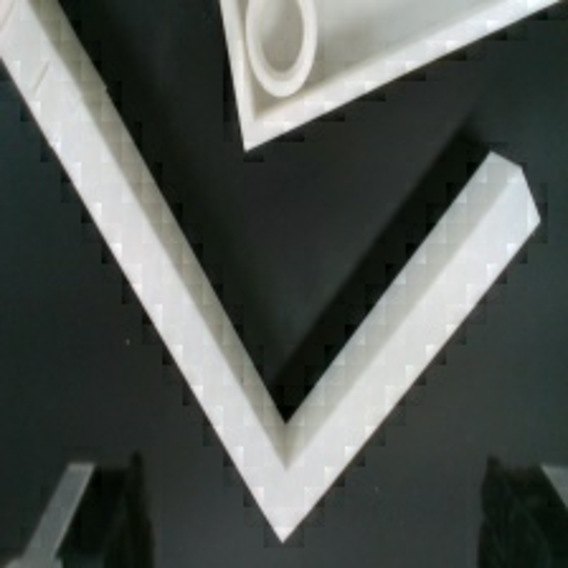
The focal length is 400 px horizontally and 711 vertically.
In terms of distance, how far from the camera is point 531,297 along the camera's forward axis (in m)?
0.24

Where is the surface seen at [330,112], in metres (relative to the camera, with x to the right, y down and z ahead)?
(0.023, -0.051, 0.219)

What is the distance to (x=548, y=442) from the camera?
260 millimetres

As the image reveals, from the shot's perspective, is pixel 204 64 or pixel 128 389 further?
pixel 128 389

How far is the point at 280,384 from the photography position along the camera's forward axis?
0.809ft

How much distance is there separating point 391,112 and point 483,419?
0.416 feet

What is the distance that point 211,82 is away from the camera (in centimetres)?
21.4

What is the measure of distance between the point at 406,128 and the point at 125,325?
17.4cm

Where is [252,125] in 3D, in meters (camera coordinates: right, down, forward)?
(-0.017, -0.041, 0.189)

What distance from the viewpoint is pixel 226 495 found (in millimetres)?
260

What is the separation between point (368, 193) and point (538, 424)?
14.3 centimetres

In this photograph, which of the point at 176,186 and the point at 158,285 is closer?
the point at 158,285

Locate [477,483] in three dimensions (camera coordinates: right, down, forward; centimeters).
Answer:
(12.5, 7.5, 26.4)

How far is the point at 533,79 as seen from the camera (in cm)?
21.9

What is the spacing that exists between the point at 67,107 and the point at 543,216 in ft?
0.84

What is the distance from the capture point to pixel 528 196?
0.20 m

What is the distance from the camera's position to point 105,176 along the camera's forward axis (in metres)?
0.19

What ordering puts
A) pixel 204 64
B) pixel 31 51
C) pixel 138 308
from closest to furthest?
pixel 31 51, pixel 204 64, pixel 138 308

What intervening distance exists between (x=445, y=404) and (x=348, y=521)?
7.6 cm

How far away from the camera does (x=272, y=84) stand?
0.611 ft

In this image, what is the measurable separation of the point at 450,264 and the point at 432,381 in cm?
6.2

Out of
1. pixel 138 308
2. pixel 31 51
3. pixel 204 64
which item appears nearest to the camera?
pixel 31 51

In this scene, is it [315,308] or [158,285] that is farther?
[315,308]
